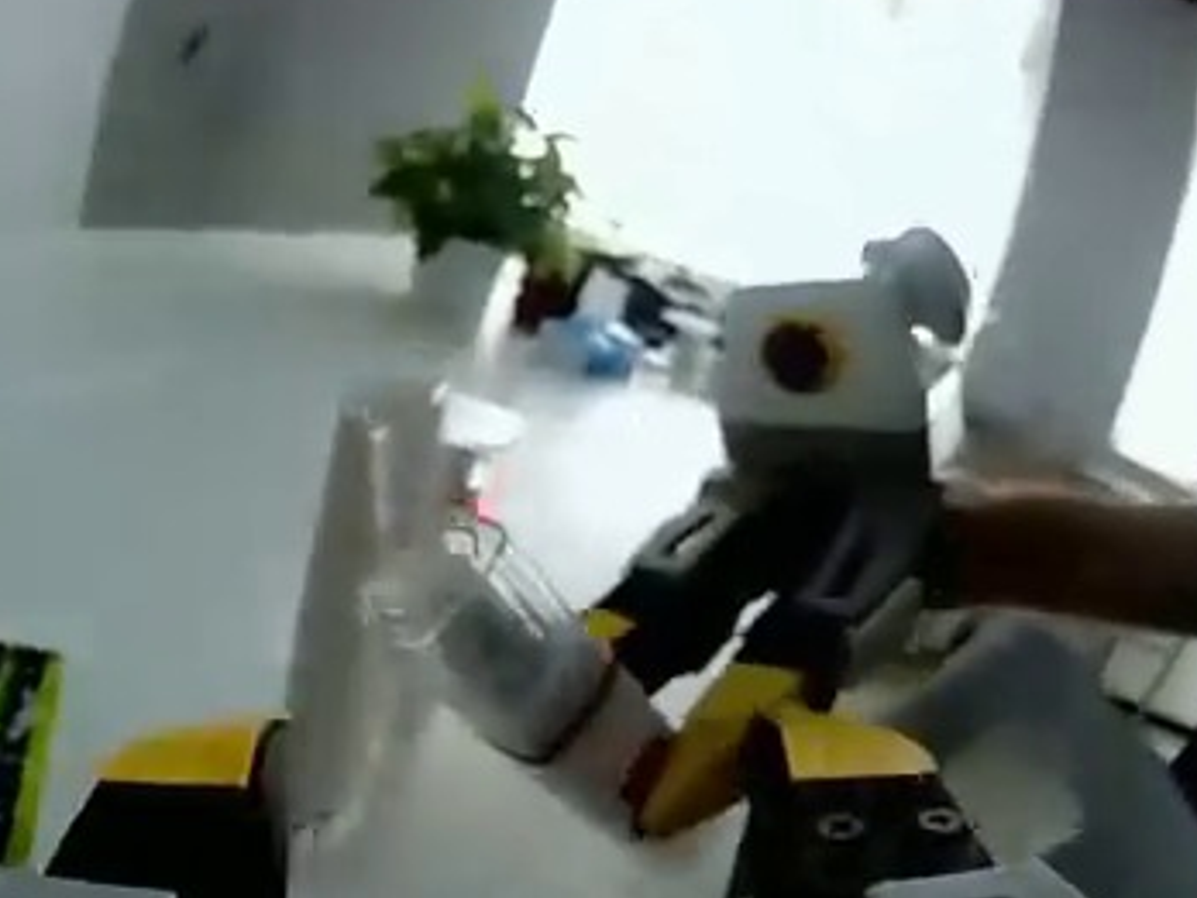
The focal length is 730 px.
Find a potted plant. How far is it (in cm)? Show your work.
Position in the image: (479, 190)
Edges: (414, 239), (563, 160)
Apparent size = sqrt((563 - 414)^2 + (239 - 160)^2) = 169 px
Physical size: about 26.6 cm
Distance from the camera = focal length * physical size / apparent size = 730 * 26.6 / 169 = 114.9 cm
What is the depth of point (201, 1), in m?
2.600
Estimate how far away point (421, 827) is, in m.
0.261
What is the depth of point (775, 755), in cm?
9.2
